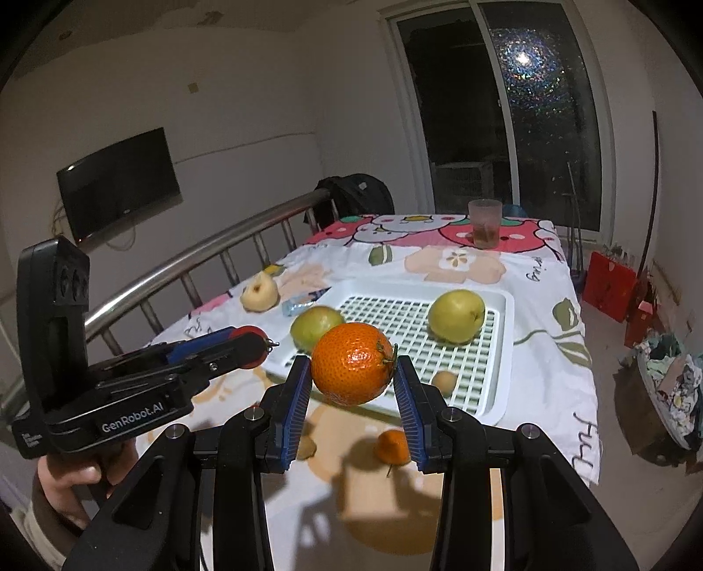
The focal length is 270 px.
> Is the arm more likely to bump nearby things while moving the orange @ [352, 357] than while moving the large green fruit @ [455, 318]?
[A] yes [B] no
[B] no
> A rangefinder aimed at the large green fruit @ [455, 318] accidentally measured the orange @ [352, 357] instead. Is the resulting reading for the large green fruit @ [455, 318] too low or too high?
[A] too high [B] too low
[B] too low
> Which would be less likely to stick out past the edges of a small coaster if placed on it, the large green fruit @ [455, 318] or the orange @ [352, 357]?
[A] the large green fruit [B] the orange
[B] the orange
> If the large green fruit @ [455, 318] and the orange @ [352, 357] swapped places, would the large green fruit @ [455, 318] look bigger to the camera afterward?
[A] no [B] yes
[B] yes
